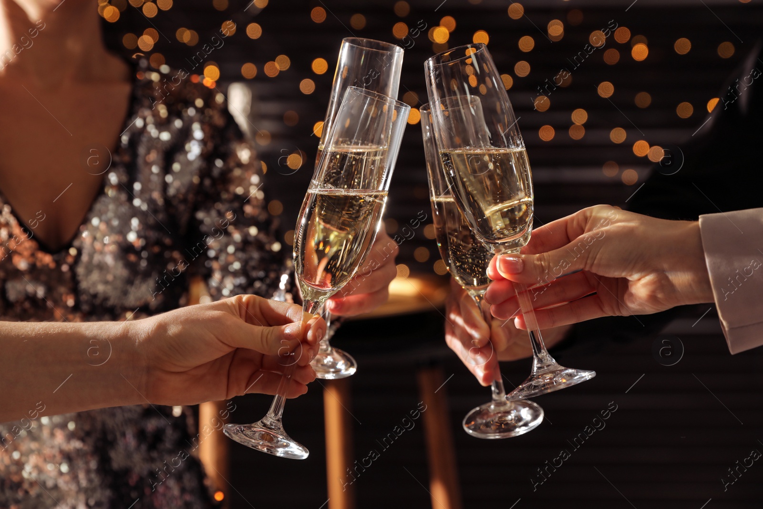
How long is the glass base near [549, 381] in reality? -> My estimate is 0.054 m.
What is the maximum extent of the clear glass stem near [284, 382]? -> close to 0.080 m
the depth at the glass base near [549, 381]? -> Around 0.516 m.
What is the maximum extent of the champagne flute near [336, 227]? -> It measures roughly 0.219 m.
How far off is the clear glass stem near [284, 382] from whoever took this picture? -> The camera is 0.521 m from the clear glass stem near [284, 382].
